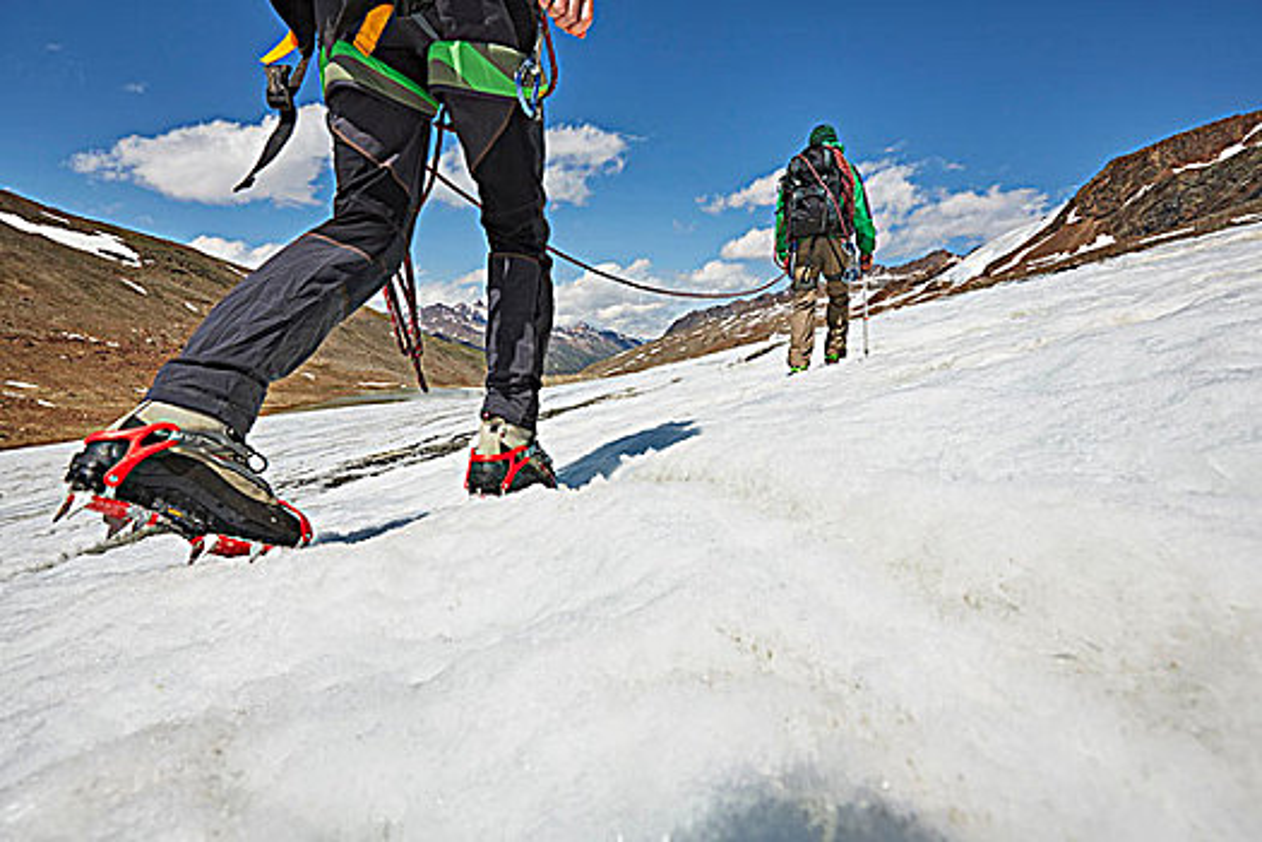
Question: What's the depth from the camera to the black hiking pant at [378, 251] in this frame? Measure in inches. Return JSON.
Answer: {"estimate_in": 40.3}

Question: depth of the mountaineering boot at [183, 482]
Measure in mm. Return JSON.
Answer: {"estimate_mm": 886}

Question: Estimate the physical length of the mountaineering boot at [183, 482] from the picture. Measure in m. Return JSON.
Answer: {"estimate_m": 0.280}

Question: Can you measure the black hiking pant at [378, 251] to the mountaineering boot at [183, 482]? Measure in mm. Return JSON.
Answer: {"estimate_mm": 379}

